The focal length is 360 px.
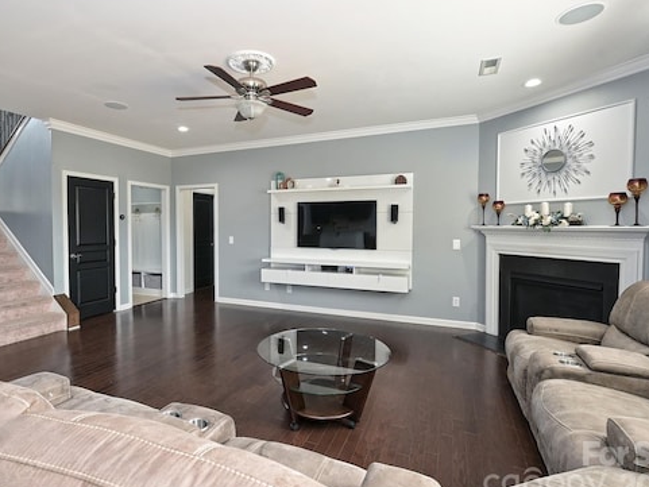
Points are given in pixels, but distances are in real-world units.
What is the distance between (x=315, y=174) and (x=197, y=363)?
3203 millimetres

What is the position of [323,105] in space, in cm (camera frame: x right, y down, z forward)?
(-4, -158, 413)

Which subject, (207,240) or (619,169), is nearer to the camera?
(619,169)

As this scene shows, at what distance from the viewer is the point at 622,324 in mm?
2819

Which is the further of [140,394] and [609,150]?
[609,150]

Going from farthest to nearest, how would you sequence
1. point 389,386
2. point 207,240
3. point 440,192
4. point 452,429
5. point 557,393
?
point 207,240
point 440,192
point 389,386
point 452,429
point 557,393

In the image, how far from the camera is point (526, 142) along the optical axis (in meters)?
4.24

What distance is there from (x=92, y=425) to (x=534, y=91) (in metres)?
4.56

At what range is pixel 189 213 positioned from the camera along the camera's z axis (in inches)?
269

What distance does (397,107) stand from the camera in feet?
14.0

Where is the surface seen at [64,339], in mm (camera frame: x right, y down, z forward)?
(-3152, 1155, 4126)

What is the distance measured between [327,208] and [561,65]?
3.10 m

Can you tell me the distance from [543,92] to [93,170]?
5722 mm

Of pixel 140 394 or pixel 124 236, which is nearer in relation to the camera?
pixel 140 394

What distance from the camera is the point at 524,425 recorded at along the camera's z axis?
8.76ft

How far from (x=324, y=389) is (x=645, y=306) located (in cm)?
221

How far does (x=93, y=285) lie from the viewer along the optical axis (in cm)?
506

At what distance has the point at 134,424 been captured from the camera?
719 millimetres

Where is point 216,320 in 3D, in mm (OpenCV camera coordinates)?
(-1566, 1096, 5101)

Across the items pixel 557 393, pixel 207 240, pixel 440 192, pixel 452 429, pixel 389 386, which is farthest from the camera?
pixel 207 240

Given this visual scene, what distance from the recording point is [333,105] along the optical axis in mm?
4147

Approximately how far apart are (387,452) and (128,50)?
3.38 m

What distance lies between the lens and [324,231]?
547 centimetres
